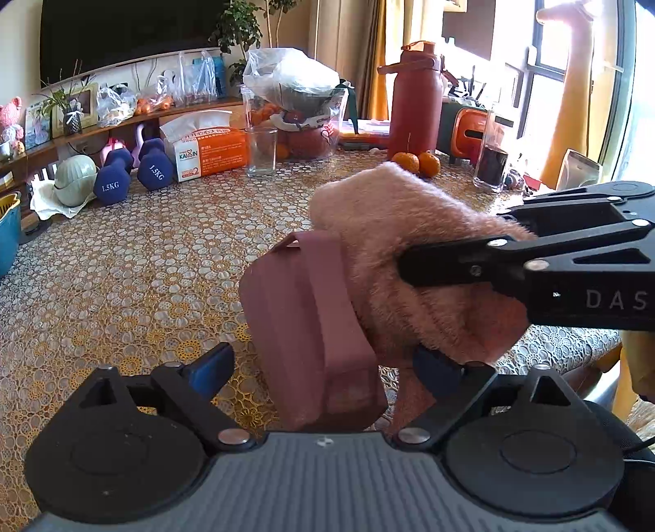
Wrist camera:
Give a pixel on the red flask, and its distance along the optical axis in m. Don't guess: give "absent" if it isn't shown.
=> (416, 98), 0.488 meters
Let me know the depth of pixel (213, 202).
=> roughly 0.401 meters
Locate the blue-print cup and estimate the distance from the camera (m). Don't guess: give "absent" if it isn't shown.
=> absent
Say which is more distant from the camera: the fluffy pink towel at (383, 262) or pixel (78, 296). Don't guess: give "absent" if it isn't shown.
=> pixel (78, 296)
If I'm looking through this camera, how far away is pixel (502, 129)?
=> roughly 0.442 meters
Camera distance of the table at (123, 278)? Don't guess: give "absent" if it isn't shown.
=> roughly 0.262 meters
